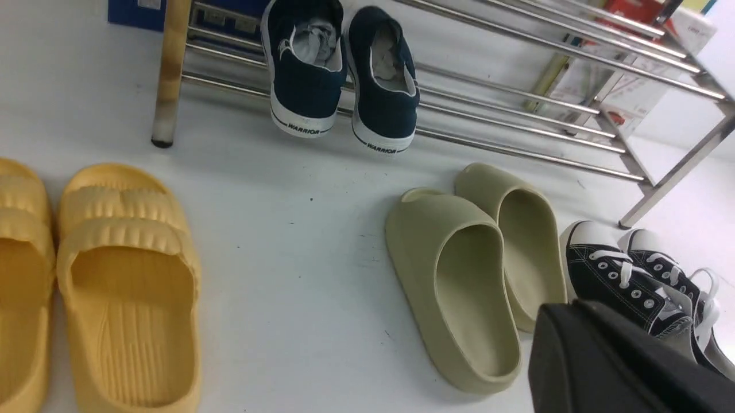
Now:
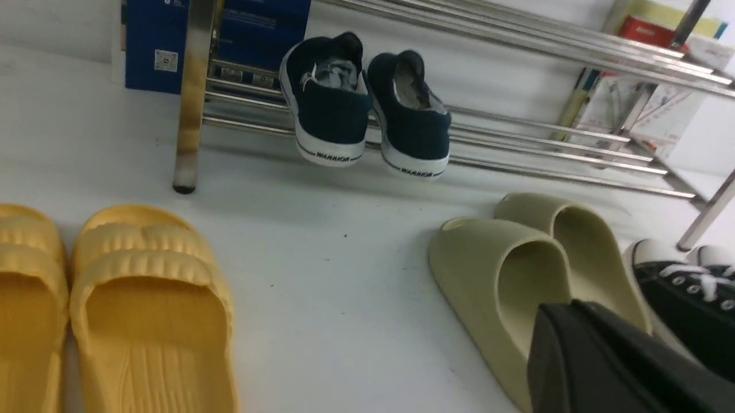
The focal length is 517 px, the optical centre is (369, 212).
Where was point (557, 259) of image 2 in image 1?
[496, 241]
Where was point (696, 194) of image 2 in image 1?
[645, 177]
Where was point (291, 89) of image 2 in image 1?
[270, 49]
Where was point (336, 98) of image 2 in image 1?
[310, 75]
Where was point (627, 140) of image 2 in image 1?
[596, 112]
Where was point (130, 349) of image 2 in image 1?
[108, 305]
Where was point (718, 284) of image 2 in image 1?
[634, 273]
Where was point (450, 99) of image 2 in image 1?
[431, 57]
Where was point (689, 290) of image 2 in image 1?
[609, 275]
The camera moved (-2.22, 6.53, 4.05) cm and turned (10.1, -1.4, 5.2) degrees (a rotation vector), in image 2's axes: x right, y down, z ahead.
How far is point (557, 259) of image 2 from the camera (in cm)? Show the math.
Same point in image 1: (496, 241)
Lens distortion: small
Without the rotation = (496, 241) rotated by (-10.1, 1.4, -5.2) degrees = (519, 322)
Disparity in y = 322 - 259 = 63 px
Pixels from centre = 322 - 212 = 110 px
Depth = (focal length · move down - pixels from centre · move ahead) / disparity = (517 · 6.53 - 110 · 4.05) / 63 = (3376.01 - 445.5) / 63 = 2930.51 / 63 = 46.5 cm
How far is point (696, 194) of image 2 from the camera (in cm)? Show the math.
Same point in image 1: (645, 177)
Lens distortion: small
Without the rotation = (645, 177) rotated by (-10.1, 1.4, -5.2) degrees = (661, 243)
Disparity in y = 243 - 194 = 49 px
Pixels from centre = 243 - 212 = 31 px
Depth = (focal length · move down - pixels from centre · move ahead) / disparity = (517 · 6.53 - 31 · 4.05) / 49 = (3376.01 - 125.55) / 49 = 3250.46 / 49 = 66.3 cm
